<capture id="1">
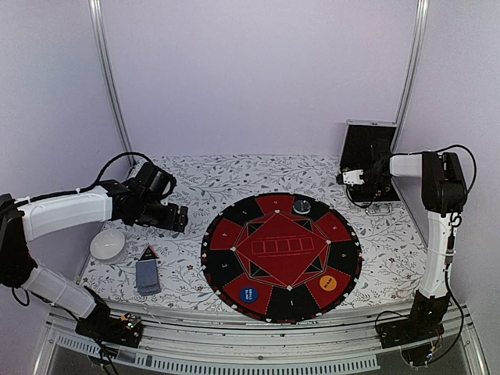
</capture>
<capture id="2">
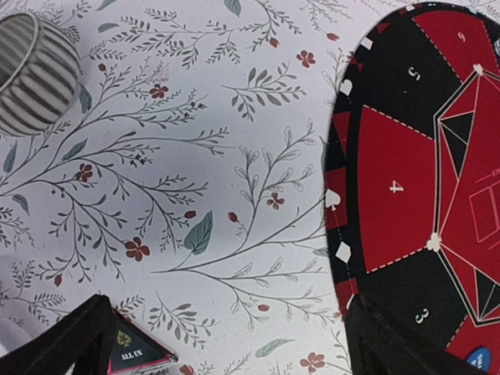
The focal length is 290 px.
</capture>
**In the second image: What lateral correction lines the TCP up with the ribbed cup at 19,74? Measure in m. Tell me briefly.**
0.140 meters to the left or so.

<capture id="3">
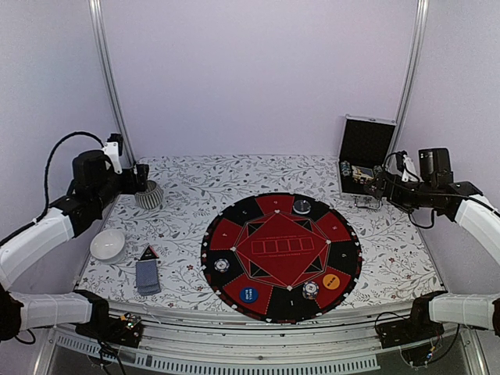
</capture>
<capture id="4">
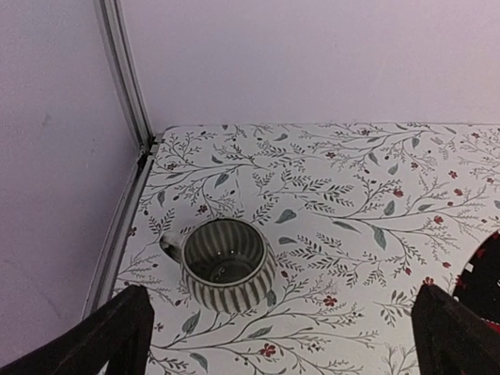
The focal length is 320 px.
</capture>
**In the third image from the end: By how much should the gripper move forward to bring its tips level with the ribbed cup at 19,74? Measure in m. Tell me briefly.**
Approx. 0.097 meters.

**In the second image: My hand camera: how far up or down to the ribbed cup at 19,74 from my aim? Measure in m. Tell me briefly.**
Offset is 0.082 meters up.

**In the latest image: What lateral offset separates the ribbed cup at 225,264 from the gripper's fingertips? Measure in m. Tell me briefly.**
That's 0.065 meters to the left.

